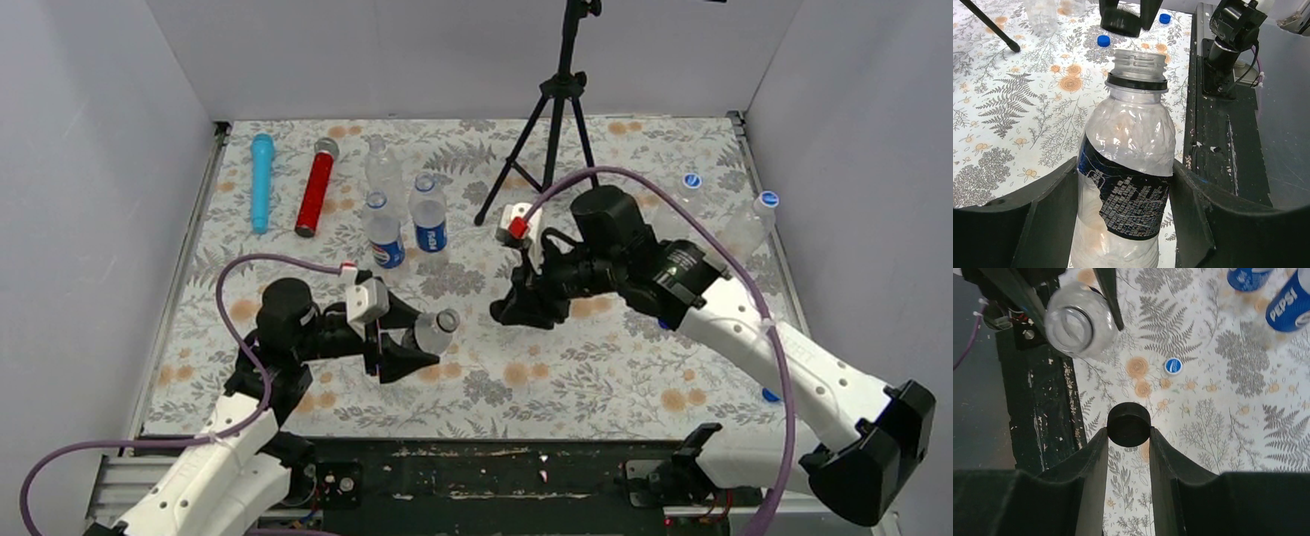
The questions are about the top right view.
Query: Of the surface at (x=972, y=59) and the surface at (x=1053, y=193), is the latter farther from the camera? (Y/N)
Result: N
Query: Of the surface at (x=1029, y=14) and the bottle at (x=1127, y=167), is the latter farther from the camera? (Y/N)
Result: N
Query: Of the surface at (x=1022, y=182) and the surface at (x=1139, y=80), is the latter farther from the camera? (Y/N)
Result: N
Query: Of the surface at (x=1220, y=226) and the surface at (x=1143, y=114), is the latter farther from the camera? (Y/N)
Result: Y
Query: I want to know how far the bottle at (x=1127, y=167) is from the surface at (x=972, y=59). Tell me briefly.
Result: About 51.0 cm apart.
Query: How much distance lies between the surface at (x=1053, y=193) and the surface at (x=1029, y=14), point to point? Answer in a sentence.
Result: My estimate is 54.3 cm.
